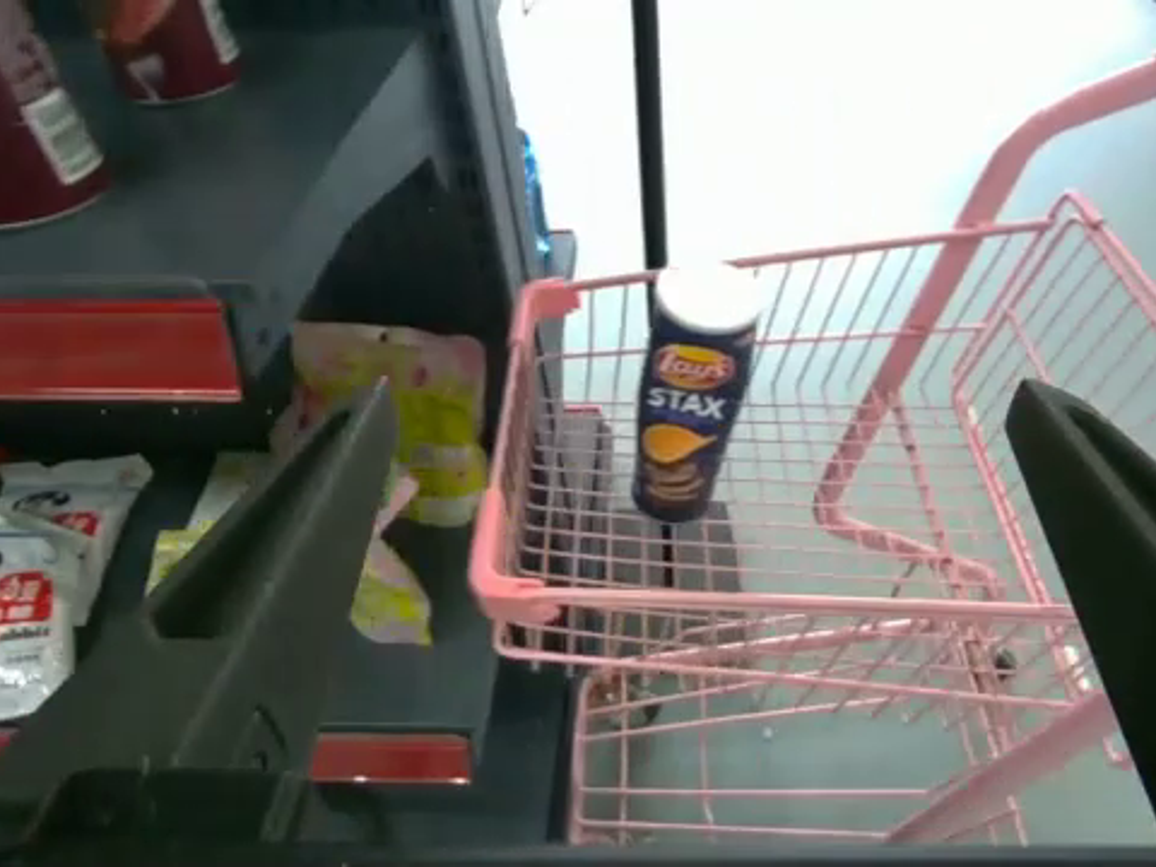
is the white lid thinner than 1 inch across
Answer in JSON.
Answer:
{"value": false}
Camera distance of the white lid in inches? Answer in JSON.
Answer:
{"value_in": 19.6}
